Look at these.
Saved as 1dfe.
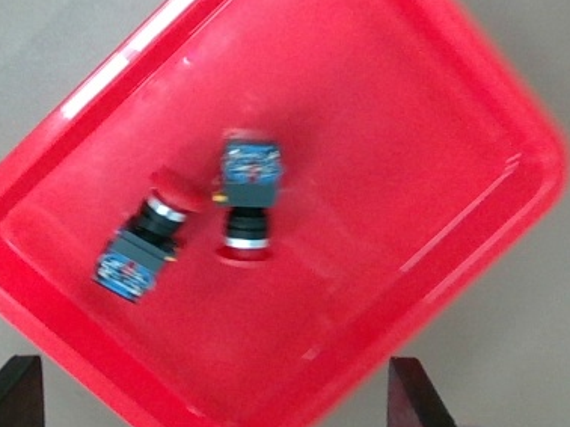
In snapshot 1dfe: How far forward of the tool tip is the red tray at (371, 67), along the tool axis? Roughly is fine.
The red tray at (371, 67): 22 cm.
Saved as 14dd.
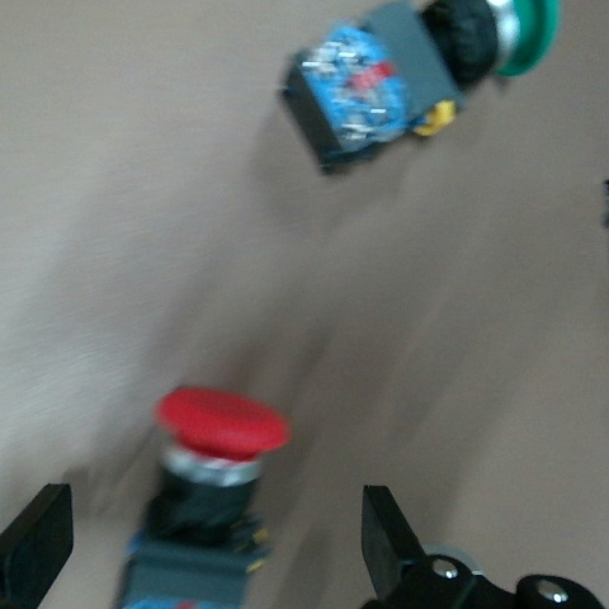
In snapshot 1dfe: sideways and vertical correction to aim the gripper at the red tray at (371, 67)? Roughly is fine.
9 cm to the right and 10 cm up.
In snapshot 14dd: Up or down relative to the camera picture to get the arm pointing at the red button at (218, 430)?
Shift up, then it points at the red button at (218, 430).
